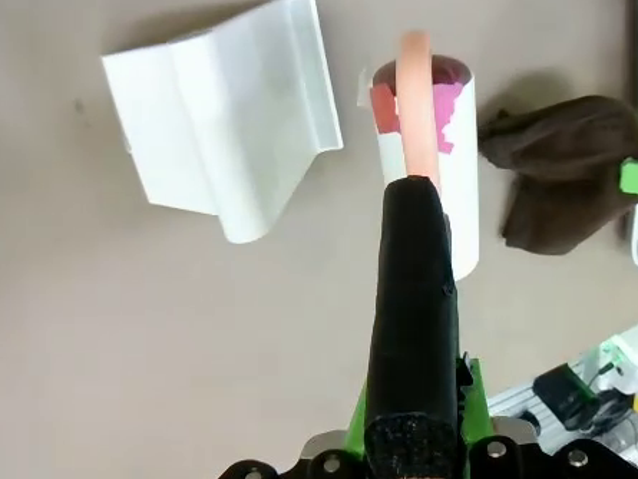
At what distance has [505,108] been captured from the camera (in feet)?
1.288

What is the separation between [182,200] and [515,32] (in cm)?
27.8

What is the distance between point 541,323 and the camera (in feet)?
1.752

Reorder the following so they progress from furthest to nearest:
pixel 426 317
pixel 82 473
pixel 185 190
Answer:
pixel 82 473 > pixel 185 190 > pixel 426 317

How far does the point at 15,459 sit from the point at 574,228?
1.781ft

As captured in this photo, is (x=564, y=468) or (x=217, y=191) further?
(x=217, y=191)

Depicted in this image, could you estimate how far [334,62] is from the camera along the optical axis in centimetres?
33.8

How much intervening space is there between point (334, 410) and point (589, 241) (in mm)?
322

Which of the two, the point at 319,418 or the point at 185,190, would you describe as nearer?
the point at 185,190

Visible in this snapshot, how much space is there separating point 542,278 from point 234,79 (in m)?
0.393

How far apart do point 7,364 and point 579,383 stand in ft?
2.787

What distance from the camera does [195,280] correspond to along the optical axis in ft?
1.248

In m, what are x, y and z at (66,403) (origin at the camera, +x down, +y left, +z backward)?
(0.135, 0.219, -0.392)

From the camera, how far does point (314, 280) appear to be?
41.4 centimetres

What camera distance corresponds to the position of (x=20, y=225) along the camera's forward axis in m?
0.319

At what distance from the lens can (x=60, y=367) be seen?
0.376 meters

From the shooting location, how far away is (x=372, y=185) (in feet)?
1.278

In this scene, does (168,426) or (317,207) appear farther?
(168,426)

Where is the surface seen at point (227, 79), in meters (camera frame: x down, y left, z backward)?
(-0.076, 0.045, -0.237)

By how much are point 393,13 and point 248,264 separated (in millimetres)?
210

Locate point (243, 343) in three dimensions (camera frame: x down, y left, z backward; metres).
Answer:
(0.085, 0.064, -0.419)

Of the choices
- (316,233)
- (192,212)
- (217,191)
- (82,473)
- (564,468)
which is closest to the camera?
(564,468)

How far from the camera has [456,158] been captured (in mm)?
202
